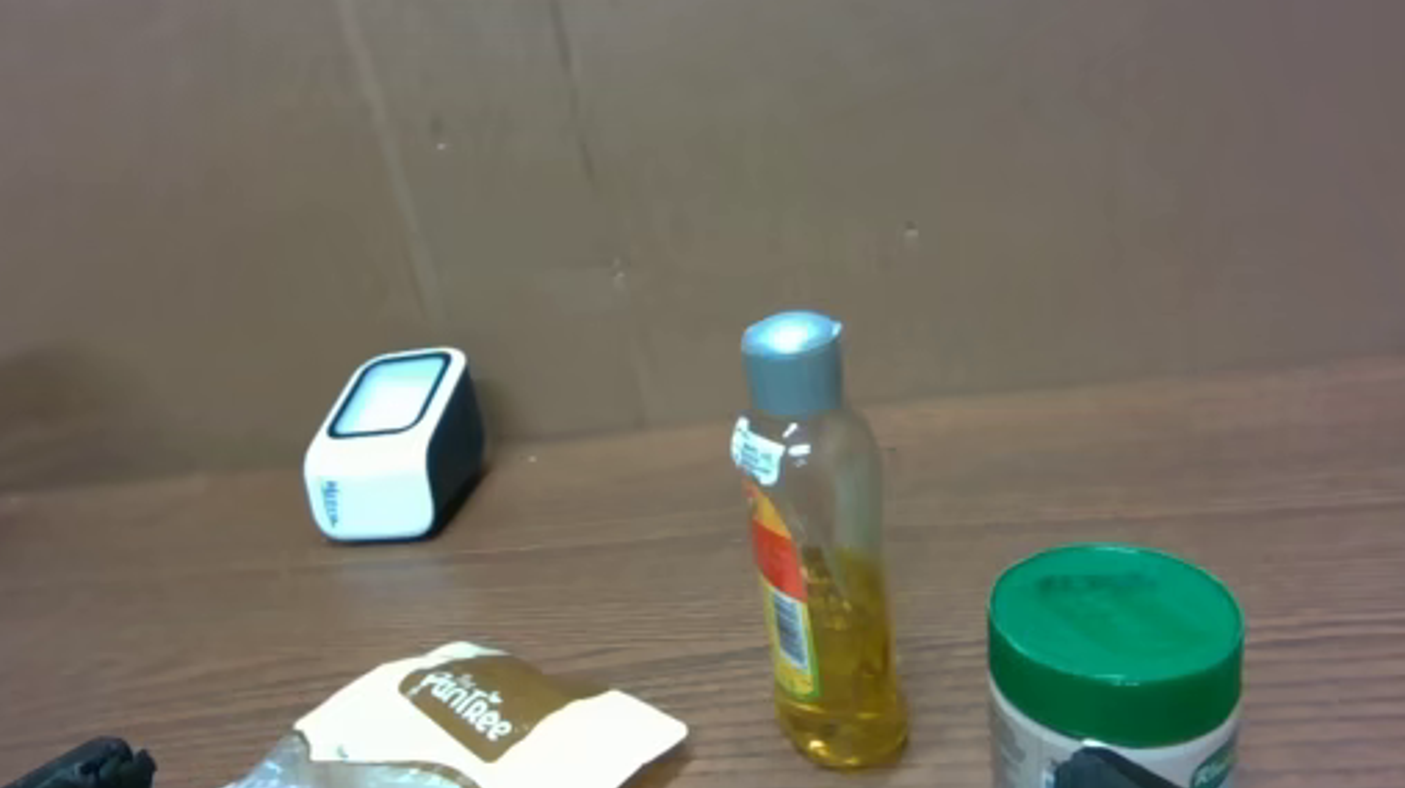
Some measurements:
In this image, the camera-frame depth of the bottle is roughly 28 centimeters.
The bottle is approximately 4 centimeters in width.
